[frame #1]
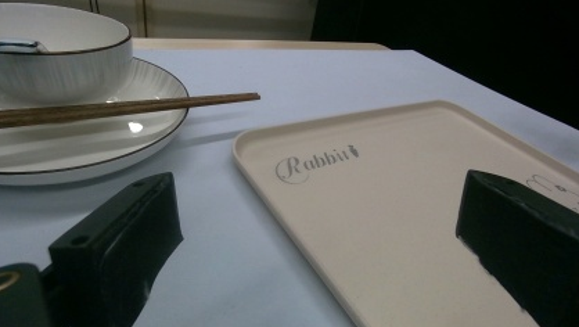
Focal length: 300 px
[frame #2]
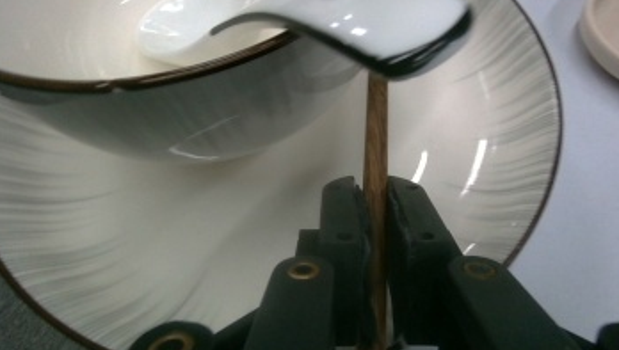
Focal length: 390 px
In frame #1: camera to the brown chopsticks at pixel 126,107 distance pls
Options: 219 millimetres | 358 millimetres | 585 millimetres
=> 219 millimetres
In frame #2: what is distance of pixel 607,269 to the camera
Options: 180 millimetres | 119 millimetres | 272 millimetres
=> 119 millimetres
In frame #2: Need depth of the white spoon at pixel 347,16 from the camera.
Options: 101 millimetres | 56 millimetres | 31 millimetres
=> 56 millimetres
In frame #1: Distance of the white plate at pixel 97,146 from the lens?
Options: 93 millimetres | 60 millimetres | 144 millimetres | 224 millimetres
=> 224 millimetres
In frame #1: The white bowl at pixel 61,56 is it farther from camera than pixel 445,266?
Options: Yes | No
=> No
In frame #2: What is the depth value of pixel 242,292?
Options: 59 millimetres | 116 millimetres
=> 116 millimetres
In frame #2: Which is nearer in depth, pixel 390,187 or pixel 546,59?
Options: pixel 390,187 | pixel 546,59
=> pixel 390,187
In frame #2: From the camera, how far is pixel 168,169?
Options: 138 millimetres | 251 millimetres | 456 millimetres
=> 138 millimetres
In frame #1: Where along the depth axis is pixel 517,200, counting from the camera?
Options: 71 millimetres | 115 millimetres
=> 71 millimetres
